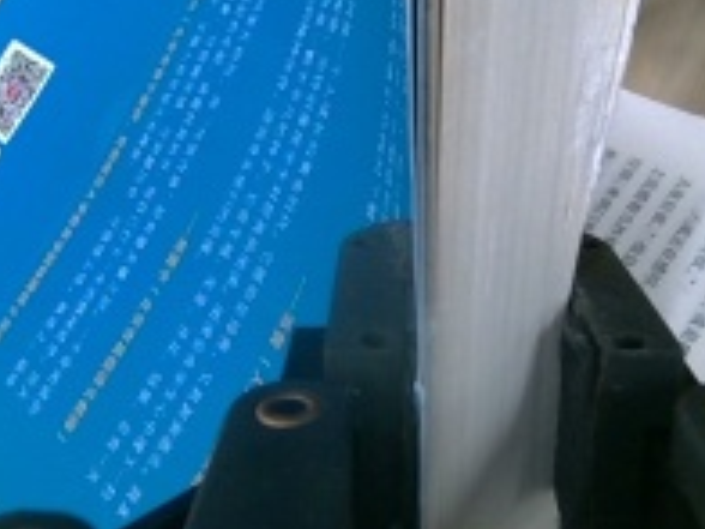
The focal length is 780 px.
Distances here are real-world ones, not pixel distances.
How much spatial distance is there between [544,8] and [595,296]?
33mm

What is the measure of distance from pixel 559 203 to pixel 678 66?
198 millimetres

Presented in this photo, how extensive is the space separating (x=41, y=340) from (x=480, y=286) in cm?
17.7

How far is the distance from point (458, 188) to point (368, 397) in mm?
23

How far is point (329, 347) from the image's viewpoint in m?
0.08

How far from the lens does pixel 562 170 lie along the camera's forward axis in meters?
0.08

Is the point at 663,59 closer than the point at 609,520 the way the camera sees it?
No

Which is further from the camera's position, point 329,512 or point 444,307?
point 444,307

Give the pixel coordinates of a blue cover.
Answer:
(170, 167)

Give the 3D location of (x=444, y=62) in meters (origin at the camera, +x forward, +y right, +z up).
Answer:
(0.071, 0.009, 0.019)

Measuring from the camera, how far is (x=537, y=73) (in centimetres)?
7.3

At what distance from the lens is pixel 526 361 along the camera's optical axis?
0.09m

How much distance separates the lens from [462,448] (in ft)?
0.29

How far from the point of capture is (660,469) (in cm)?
7.6

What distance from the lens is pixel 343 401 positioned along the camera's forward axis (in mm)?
73

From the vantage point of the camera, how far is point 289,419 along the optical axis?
0.07 metres

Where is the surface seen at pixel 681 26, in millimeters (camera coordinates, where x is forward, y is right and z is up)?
(252, 110, 79)

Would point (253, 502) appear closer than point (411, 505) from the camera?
Yes
